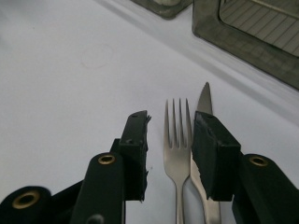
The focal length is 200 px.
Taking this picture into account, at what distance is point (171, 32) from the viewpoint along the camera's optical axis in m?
0.236

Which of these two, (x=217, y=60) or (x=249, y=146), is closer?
(x=249, y=146)

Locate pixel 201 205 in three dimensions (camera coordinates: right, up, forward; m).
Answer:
(0.037, -0.067, 0.145)

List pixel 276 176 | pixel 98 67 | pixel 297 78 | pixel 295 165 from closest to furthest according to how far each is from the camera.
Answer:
pixel 276 176 < pixel 295 165 < pixel 297 78 < pixel 98 67

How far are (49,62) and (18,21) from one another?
11.7 cm

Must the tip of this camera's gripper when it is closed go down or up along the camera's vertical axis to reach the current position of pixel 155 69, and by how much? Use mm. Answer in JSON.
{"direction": "up", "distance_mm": 53}

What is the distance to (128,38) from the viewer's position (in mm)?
241

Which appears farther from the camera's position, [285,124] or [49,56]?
[49,56]

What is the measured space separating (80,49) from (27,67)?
68 millimetres

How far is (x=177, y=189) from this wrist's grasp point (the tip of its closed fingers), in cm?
6.4

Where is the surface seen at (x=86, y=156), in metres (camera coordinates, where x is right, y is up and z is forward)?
(-0.055, -0.039, 0.176)

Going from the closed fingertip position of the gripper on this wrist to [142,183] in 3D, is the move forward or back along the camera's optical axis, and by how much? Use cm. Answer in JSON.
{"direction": "back", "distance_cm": 3.6}

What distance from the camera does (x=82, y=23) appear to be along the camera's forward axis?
10.61 inches

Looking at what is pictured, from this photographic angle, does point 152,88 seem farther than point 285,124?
Yes

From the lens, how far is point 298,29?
0.212 metres

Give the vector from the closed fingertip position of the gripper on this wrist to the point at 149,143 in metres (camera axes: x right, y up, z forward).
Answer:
(-0.009, -0.018, 0.061)

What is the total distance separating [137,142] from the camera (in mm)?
76

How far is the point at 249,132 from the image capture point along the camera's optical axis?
165 mm

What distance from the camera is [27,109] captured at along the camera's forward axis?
0.212 m

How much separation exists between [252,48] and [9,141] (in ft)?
0.807

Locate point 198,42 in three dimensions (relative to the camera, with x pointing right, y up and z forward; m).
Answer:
(0.054, 0.076, 0.222)

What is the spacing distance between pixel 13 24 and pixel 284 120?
14.16 inches

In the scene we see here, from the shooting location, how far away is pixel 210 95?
187 millimetres

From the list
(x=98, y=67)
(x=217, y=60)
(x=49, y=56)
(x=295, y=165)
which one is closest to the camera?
(x=295, y=165)

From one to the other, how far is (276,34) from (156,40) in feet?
0.416

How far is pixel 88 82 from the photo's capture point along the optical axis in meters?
0.218
